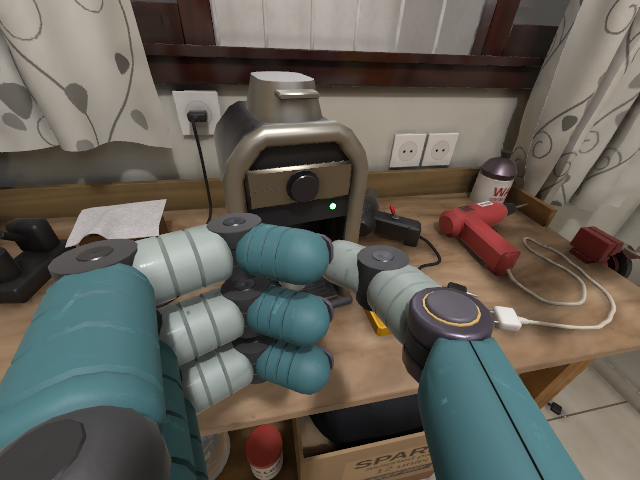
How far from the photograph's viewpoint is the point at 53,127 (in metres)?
0.453

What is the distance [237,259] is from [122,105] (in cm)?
53.4

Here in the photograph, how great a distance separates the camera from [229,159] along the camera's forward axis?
269 millimetres

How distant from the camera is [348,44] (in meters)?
1.927

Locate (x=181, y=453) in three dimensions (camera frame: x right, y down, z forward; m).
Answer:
(-0.041, 0.064, 0.085)

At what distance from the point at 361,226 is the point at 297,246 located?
0.460m

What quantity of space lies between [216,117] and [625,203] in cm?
137.5

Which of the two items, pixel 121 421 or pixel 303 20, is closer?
pixel 121 421

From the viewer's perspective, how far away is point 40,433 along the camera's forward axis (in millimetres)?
48

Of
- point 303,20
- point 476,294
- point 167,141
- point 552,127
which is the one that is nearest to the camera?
point 476,294

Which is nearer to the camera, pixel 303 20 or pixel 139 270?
pixel 139 270

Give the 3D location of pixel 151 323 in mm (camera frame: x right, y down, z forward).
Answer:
(-51, 25, 86)

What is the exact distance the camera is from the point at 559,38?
0.561m

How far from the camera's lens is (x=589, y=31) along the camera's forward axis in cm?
56.1

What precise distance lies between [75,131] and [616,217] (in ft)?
5.271

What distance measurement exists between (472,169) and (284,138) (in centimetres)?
66.8

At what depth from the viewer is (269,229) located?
5.06 inches

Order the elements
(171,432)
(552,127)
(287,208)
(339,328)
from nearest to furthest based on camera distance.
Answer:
(171,432)
(287,208)
(339,328)
(552,127)

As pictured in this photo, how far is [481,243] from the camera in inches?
21.00

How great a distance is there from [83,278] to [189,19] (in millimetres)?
609

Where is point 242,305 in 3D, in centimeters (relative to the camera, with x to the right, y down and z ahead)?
(-3.9, 3.3, 14.3)

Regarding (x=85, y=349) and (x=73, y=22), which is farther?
(x=73, y=22)

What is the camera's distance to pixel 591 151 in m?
0.747
